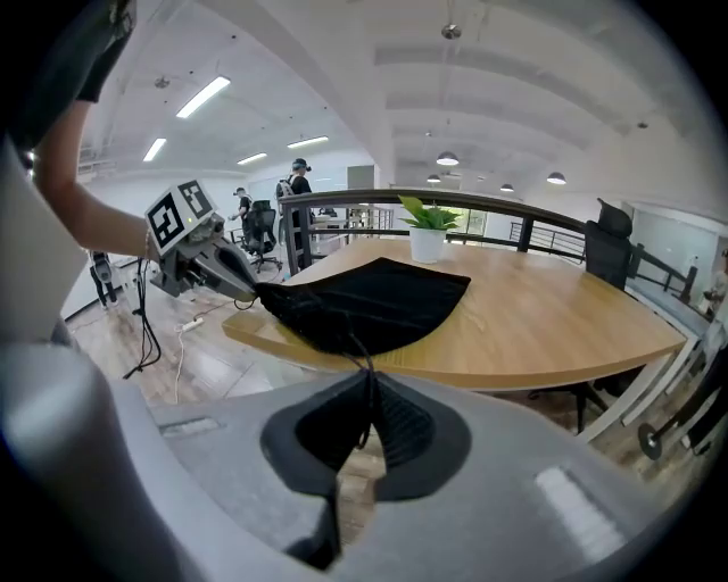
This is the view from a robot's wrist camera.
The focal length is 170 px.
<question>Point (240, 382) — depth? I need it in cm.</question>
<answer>91.0 centimeters</answer>
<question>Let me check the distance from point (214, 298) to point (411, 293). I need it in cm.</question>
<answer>273.8 centimeters</answer>
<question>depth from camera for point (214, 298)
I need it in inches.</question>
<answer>75.8 inches</answer>
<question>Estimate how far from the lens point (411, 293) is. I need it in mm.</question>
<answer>283 millimeters</answer>
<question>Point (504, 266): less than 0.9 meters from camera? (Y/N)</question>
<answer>Y</answer>
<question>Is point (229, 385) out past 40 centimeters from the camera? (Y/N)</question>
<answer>Y</answer>
